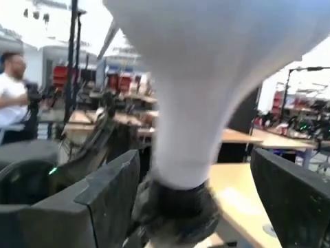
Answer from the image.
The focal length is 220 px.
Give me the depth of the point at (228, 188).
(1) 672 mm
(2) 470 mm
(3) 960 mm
(3) 960 mm
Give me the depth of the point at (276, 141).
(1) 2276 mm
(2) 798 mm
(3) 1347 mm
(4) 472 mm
(1) 2276 mm
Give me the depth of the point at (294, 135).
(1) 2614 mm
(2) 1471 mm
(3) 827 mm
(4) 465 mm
(1) 2614 mm
